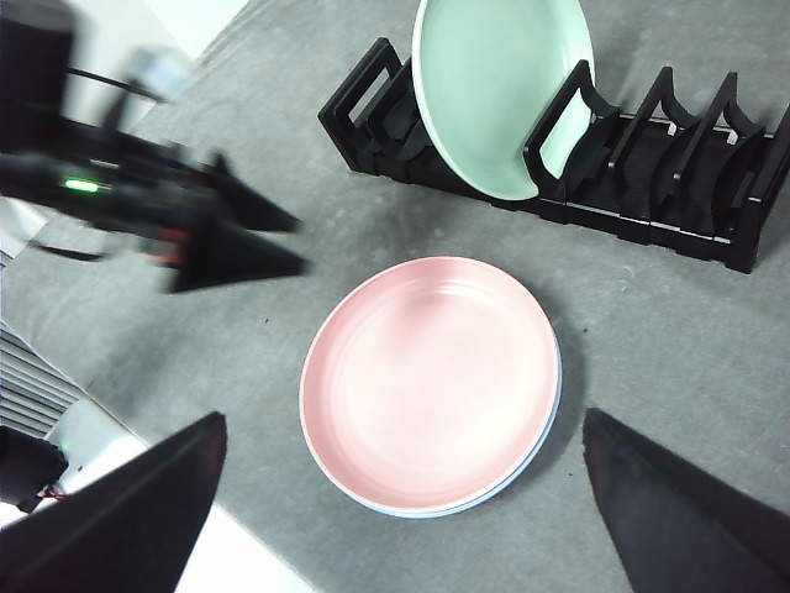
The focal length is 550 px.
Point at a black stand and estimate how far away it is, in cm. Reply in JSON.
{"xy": [686, 184], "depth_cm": 38.4}
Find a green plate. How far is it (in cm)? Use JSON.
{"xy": [491, 61], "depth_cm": 45.5}
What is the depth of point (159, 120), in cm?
85.6
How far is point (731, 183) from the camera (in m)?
0.413
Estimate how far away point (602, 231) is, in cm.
45.8
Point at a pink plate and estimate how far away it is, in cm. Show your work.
Position in the image: (428, 395)
Edges: (301, 386), (557, 386)
Apparent size = 557 - 301 = 256 px
Actual size ≈ 19.7 cm
Depth = focal length × actual size / apparent size = 550 × 19.7 / 256 = 42.3 cm
